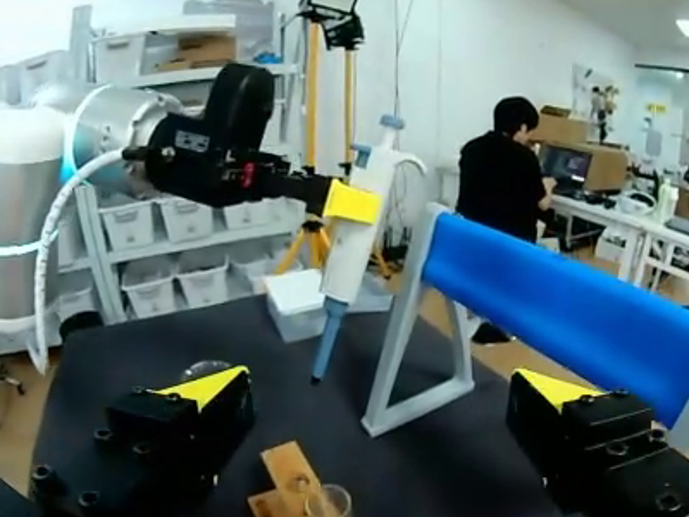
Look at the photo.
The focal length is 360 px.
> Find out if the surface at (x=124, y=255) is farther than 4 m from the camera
no
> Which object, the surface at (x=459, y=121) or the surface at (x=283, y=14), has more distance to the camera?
the surface at (x=459, y=121)
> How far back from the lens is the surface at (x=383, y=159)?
approximately 0.25 m
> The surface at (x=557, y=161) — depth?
approximately 1.86 m
